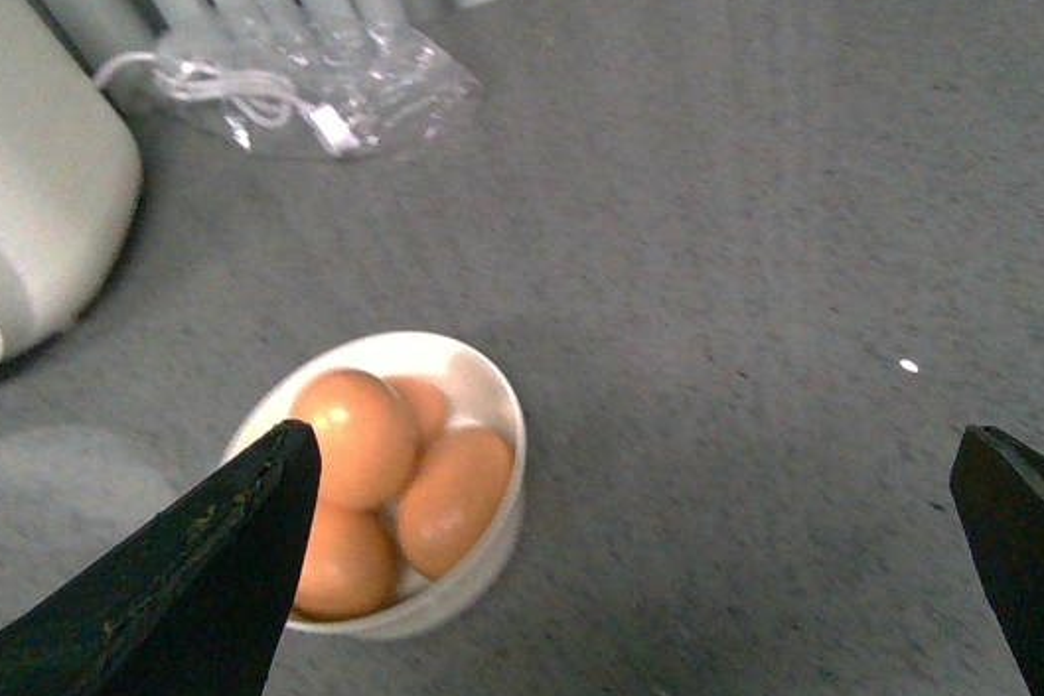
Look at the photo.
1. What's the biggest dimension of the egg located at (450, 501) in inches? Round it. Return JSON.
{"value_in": 2}
